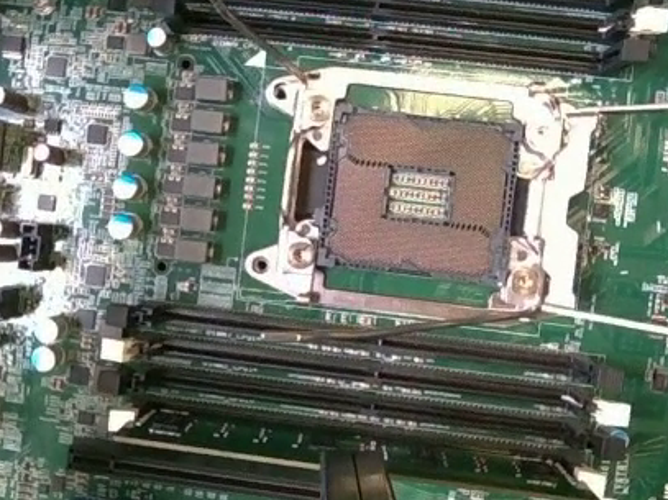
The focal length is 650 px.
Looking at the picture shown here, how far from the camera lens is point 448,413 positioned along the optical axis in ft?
0.68

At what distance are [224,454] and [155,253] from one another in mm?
68

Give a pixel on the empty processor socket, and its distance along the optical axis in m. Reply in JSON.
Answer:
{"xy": [419, 189], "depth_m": 0.208}

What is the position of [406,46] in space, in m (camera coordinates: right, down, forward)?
(0.022, -0.064, 0.201)

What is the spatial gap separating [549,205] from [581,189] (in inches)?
0.44

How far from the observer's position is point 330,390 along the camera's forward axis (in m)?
0.21

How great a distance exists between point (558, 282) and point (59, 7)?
183 mm

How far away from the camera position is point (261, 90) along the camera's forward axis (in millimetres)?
207

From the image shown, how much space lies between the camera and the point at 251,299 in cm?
20.9

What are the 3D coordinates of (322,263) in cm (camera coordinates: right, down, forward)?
(-0.4, 0.4, 20.5)

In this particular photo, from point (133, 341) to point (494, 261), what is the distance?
11.5 cm

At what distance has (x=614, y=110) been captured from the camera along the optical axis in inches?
7.13

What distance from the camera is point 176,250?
0.20m

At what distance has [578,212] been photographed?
203mm

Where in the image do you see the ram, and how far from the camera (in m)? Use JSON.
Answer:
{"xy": [471, 466], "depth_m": 0.199}

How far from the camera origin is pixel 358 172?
20.6cm
